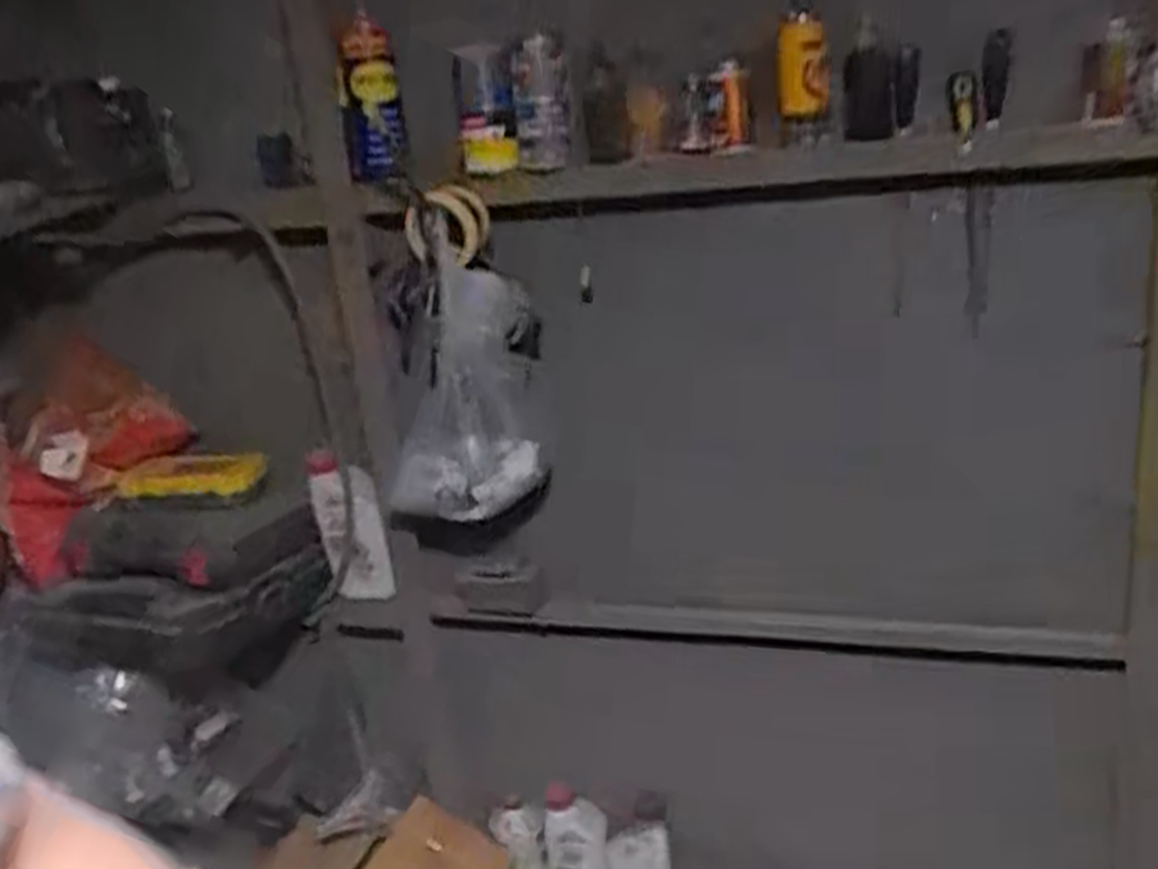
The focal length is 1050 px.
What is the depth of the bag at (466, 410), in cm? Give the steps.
Opposite edges: (492, 270), (462, 522)
Real span ≈ 33.6 cm
Span in the image = √((492 - 462)² + (522 - 270)²) = 254 px
Distance from the camera = focal length · real span / span in the image = 1050 · 33.6 / 254 = 138.9 cm
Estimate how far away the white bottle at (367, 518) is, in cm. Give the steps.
Opposite edges: (329, 449), (366, 600)
Real span ≈ 22.8 cm
Span in the image = √((366 - 329)² + (600 - 449)²) = 155 px
Distance from the camera = focal length · real span / span in the image = 1050 · 22.8 / 155 = 154.5 cm
